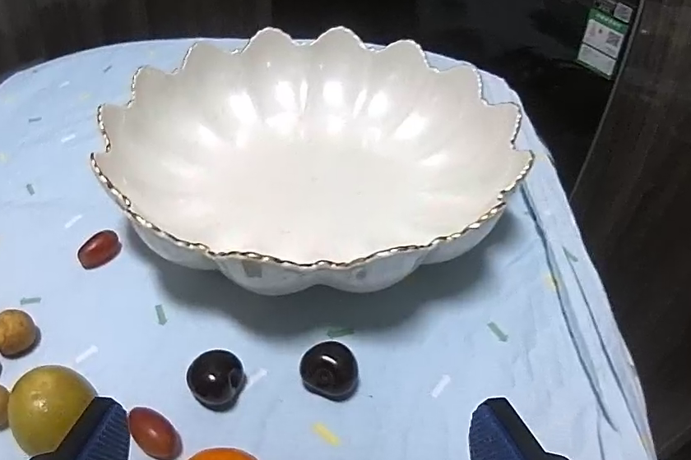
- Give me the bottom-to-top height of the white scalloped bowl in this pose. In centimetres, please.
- approximately 6.6 cm
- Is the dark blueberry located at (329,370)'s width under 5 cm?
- yes
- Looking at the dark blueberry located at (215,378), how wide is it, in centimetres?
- approximately 2.6 cm
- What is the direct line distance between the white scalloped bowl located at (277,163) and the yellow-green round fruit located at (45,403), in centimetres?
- approximately 24.3 cm
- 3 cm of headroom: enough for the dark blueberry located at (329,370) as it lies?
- yes
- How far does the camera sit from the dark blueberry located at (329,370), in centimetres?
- approximately 23.4 cm
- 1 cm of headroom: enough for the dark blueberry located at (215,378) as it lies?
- no
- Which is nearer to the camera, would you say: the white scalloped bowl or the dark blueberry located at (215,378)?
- the dark blueberry
